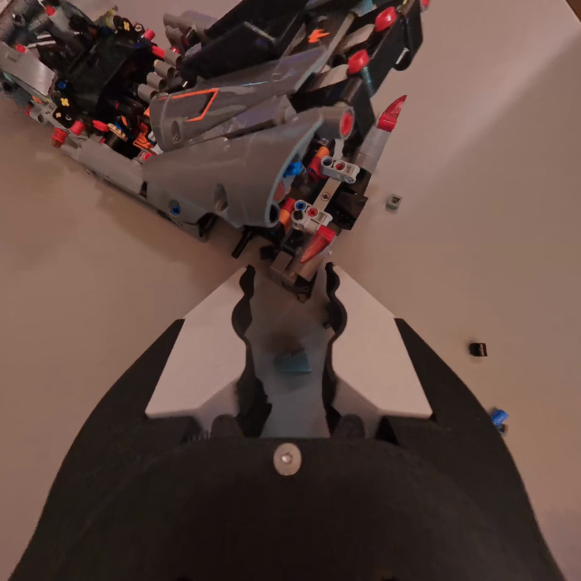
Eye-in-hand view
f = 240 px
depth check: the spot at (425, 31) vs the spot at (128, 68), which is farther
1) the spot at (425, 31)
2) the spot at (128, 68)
1
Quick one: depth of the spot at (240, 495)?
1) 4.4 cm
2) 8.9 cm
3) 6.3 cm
1
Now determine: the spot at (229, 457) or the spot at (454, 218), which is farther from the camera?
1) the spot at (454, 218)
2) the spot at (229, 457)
1
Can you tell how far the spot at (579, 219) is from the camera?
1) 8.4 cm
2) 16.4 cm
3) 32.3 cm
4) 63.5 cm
2
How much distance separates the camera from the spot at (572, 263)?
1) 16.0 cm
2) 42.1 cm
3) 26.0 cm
1
